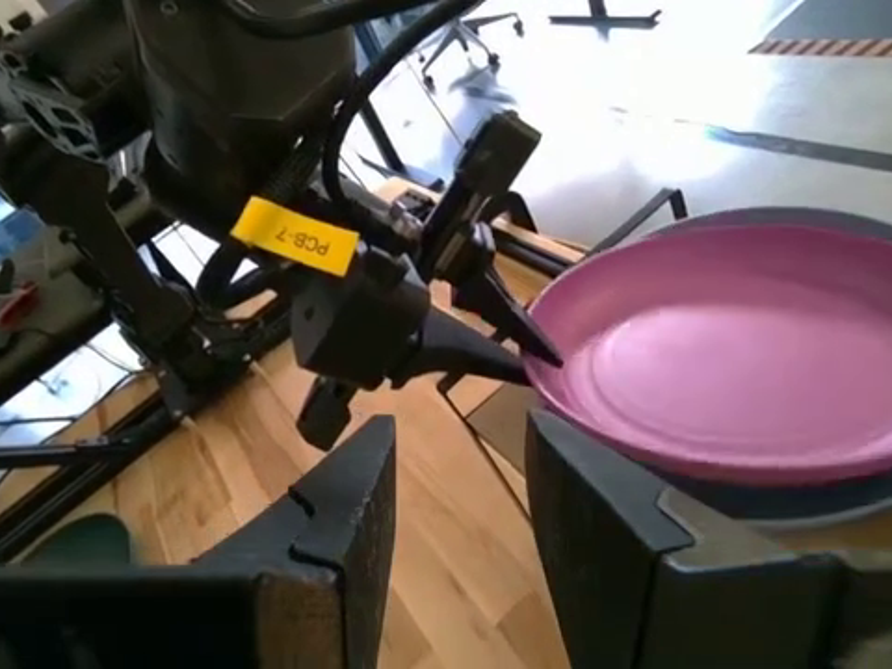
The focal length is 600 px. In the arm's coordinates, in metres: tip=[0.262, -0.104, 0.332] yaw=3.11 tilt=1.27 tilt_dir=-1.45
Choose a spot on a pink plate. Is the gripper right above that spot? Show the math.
Pink plate: at (773, 344)
Where the gripper would land: below the picture
Error right in the picture ≈ 0.110 m
Error up in the picture ≈ 0.161 m
Picture right, in the arm's axes = (cos(yaw), sin(yaw)) = (cos(3.11), sin(3.11)) = (-1.000, 0.032)
Picture up, in the arm's axes = (-sin(yaw), cos(yaw)) = (-0.032, -1.000)
Move = error right · picture right + error up · picture up = 0.110 · (-1.000, 0.032) + 0.161 · (-0.032, -1.000) = (-0.115, -0.157) m
New position = tip + move = (0.262, -0.104) + (-0.115, -0.157) = (0.147, -0.261) m
Distance to move = √((-0.115)² + (-0.157)²) = 0.195 m
Lined up (within 0.02 m)? 0.195 ≥ 0.02, so no
